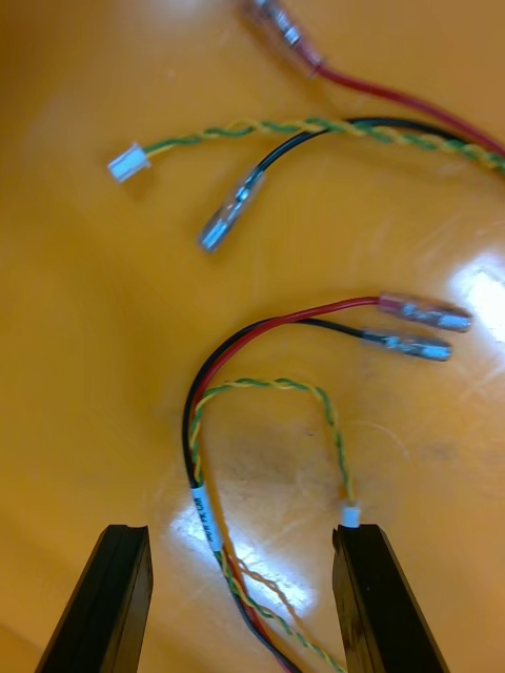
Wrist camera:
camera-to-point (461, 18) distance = 8.5 cm.
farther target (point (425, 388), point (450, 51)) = Point (425, 388).
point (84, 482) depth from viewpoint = 12.5 cm.
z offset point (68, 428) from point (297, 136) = 2.7 cm.
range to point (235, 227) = 9.9 cm.
